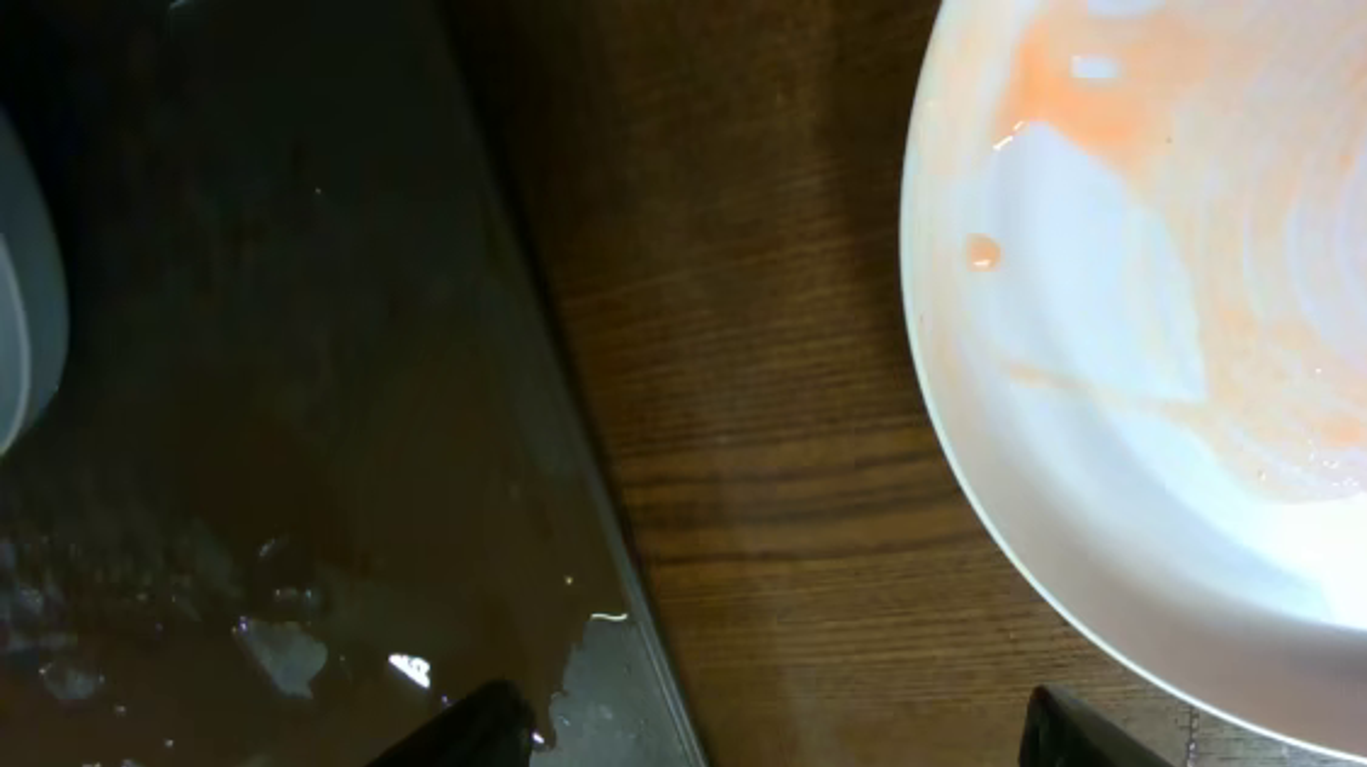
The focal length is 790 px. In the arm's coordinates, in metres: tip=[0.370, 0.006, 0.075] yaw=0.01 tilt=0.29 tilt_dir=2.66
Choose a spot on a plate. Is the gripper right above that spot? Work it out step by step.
Plate: at (1227, 190)
Spot straight below the gripper: (869, 488)
Gap right in the image ≈ 0.060 m
Gap up in the image ≈ 0.062 m
Image right, in the arm's axes = (cos(yaw), sin(yaw)) = (cos(0.01), sin(0.01)) = (1.000, 0.010)
Image up, in the arm's axes = (-sin(yaw), cos(yaw)) = (-0.010, 1.000)
Move = gap right × image right + gap up × image up = 0.060 × (1.000, 0.010) + 0.062 × (-0.010, 1.000) = (0.059, 0.063) m
New position = tip + move = (0.370, 0.006) + (0.059, 0.063) = (0.429, 0.069) m
Length of the move = √(0.059² + 0.063²) = 0.086 m
Lined up (within 0.02 m)? 0.086 ≥ 0.02, so no
